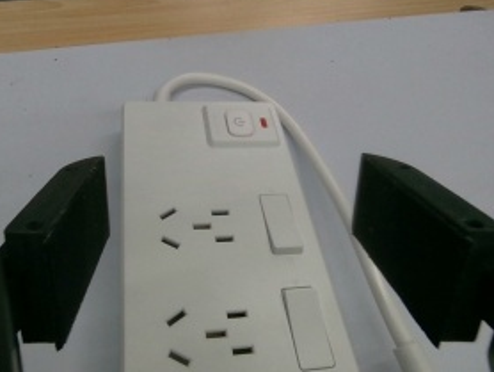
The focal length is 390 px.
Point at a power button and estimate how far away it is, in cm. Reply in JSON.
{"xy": [239, 118], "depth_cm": 20.5}
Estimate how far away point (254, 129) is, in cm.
20.3
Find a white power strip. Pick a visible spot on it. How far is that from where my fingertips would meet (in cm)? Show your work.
Where the fingertips would meet: at (223, 184), depth ≈ 11.4 cm
White power strip: at (233, 308), depth ≈ 14.8 cm
Forward = object depth - fingertip depth = 14.8 - 11.4 = 3.4 cm
Right of the fingertips ≈ 0.7 cm
Down from the fingertips ≈ 5.0 cm
Straight-line distance = √(forward² + right² + down²) = √(3.4² + 0.7² + 5.0²) = 6.1 cm
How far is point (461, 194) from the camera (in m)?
0.228
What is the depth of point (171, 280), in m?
0.152
